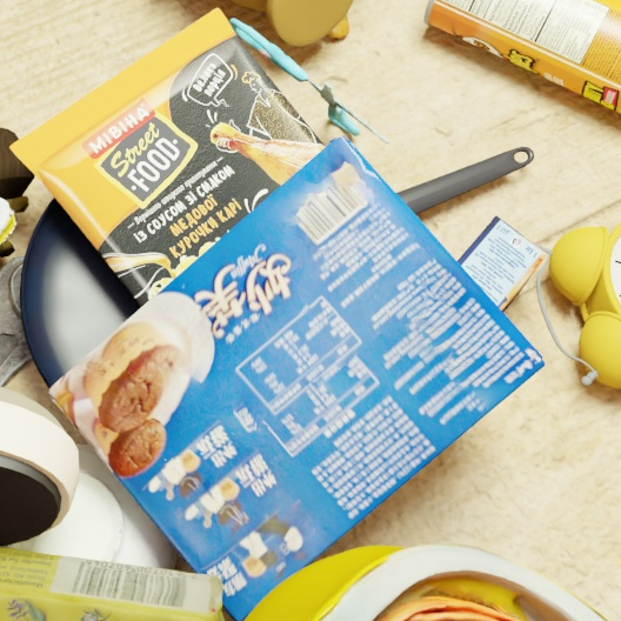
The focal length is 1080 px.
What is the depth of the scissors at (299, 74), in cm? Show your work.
Opposite edges: (232, 17), (358, 134)
Actual size parallel to the image plane ≈ 11.1 cm
Apparent size = √((358 − 232)² + (134 − 17)²) = 172 px
Distance from the camera = focal length × actual size ÷ apparent size = 1080 × 11.1 ÷ 172 = 69.7 cm
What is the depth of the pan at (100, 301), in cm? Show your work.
Opposite edges: (40, 376), (533, 152)
Actual size parallel to the image plane ≈ 34.1 cm
Apparent size = √((533 − 40)² + (376 − 152)²) = 542 px
Distance from the camera = focal length × actual size ÷ apparent size = 1080 × 34.1 ÷ 542 = 67.9 cm
